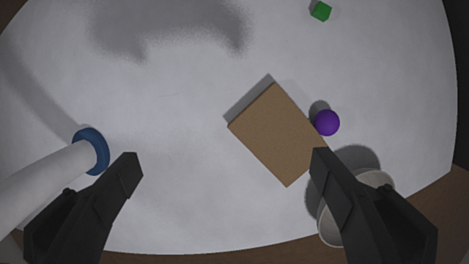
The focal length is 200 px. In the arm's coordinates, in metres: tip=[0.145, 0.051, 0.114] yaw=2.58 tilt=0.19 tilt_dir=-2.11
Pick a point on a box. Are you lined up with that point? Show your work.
Box: at (277, 134)
Going straight down, the gripper lands at: (232, 115)
Offset right in the image ≈ 0.060 m
Offset up in the image ≈ -0.022 m
Image right, in the arm's axes = (cos(yaw), sin(yaw)) = (cos(2.58), sin(2.58)) = (-0.846, 0.533)
Image up, in the arm's axes = (-sin(yaw), cos(yaw)) = (-0.533, -0.846)
Move = offset right × image right + offset up × image up = 0.060 × (-0.846, 0.533) + (-0.022) × (-0.533, -0.846) = (-0.039, 0.051) m
Target = tip + move = (0.145, 0.051) + (-0.039, 0.051) = (0.106, 0.102) m
Distance to move = √((-0.039)² + 0.051²) = 0.064 m
Lined up (within 0.02 m)? 0.064 ≥ 0.02, so no
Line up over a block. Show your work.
Block: at (322, 11)
Going straight down, the gripper lands at: (232, 115)
Offset right in the image ≈ 0.134 m
Offset up in the image ≈ 0.154 m
Image right, in the arm's axes = (cos(yaw), sin(yaw)) = (cos(2.58), sin(2.58)) = (-0.846, 0.533)
Image up, in the arm's axes = (-sin(yaw), cos(yaw)) = (-0.533, -0.846)
Move = offset right × image right + offset up × image up = 0.134 × (-0.846, 0.533) + 0.154 × (-0.533, -0.846) = (-0.195, -0.059) m
Target = tip + move = (0.145, 0.051) + (-0.195, -0.059) = (-0.050, -0.008) m
Distance to move = √((-0.195)² + (-0.059)²) = 0.204 m
Lined up to begin with (within 0.02 m)? 0.204 ≥ 0.02, so no
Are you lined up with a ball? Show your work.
Ball: at (327, 122)
Going straight down, the gripper lands at: (232, 115)
Offset right in the image ≈ 0.129 m
Offset up in the image ≈ -0.006 m
Image right, in the arm's axes = (cos(yaw), sin(yaw)) = (cos(2.58), sin(2.58)) = (-0.846, 0.533)
Image up, in the arm's axes = (-sin(yaw), cos(yaw)) = (-0.533, -0.846)
Move = offset right × image right + offset up × image up = 0.129 × (-0.846, 0.533) + (-0.006) × (-0.533, -0.846) = (-0.106, 0.074) m
Target = tip + move = (0.145, 0.051) + (-0.106, 0.074) = (0.039, 0.125) m
Distance to move = √((-0.106)² + 0.074²) = 0.129 m
Lined up (within 0.02 m)? 0.129 ≥ 0.02, so no
